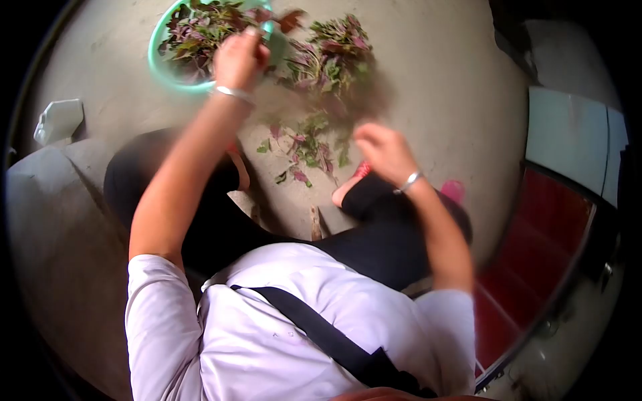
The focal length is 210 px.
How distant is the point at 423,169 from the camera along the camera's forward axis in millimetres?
766

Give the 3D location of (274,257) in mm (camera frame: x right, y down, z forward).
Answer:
(-67, 88, 294)

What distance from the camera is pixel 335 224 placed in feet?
2.476

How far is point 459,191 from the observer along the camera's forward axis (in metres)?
0.847

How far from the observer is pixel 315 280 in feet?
0.754

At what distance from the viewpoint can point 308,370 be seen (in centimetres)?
11.7

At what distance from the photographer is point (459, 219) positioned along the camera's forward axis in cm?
87.2

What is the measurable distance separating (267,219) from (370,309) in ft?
1.814

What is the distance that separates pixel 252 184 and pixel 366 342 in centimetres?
56.4

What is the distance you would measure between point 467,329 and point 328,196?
23.23 inches

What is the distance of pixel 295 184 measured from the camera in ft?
2.176

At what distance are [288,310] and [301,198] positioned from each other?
0.519 metres

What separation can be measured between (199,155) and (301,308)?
0.601ft

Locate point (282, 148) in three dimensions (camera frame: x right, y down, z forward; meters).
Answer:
(-0.112, -0.153, 0.606)

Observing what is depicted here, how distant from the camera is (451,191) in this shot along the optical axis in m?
0.832

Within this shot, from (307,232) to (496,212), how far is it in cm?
120.2

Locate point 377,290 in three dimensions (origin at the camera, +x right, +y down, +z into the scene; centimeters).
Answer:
(6.8, 10.9, 21.9)

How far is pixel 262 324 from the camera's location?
0.490 ft
